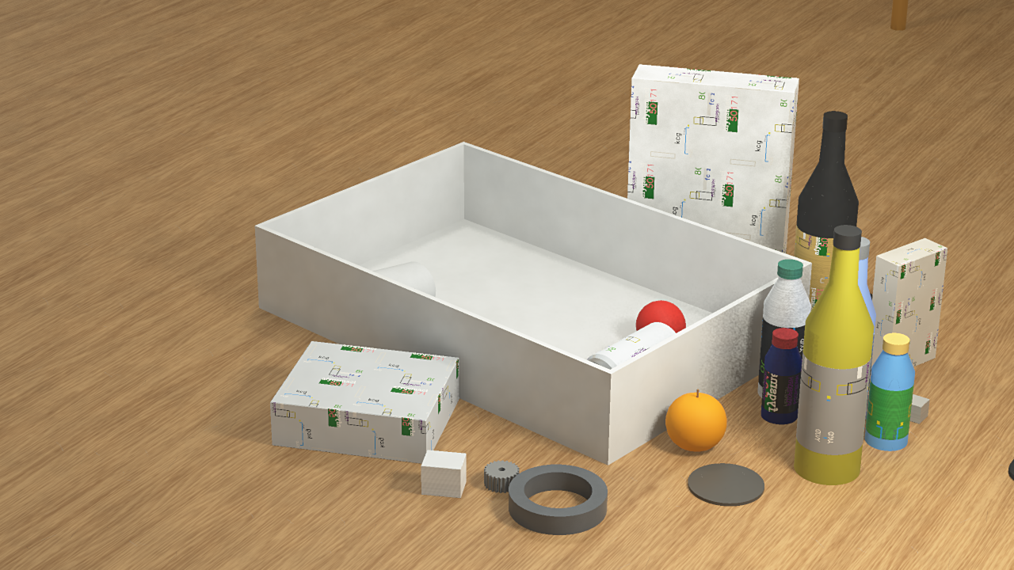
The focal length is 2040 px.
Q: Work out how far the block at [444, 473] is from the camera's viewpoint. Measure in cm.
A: 228 centimetres
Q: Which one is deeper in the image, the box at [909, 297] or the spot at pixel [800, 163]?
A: the spot at pixel [800, 163]
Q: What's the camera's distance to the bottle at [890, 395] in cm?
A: 236 centimetres
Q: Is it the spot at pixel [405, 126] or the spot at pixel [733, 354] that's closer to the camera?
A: the spot at pixel [733, 354]
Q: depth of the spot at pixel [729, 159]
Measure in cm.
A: 270 centimetres
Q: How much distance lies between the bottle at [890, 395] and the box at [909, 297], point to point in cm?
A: 20 centimetres
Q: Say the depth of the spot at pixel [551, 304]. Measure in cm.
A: 272 centimetres
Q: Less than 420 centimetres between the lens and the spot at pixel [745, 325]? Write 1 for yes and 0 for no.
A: 1
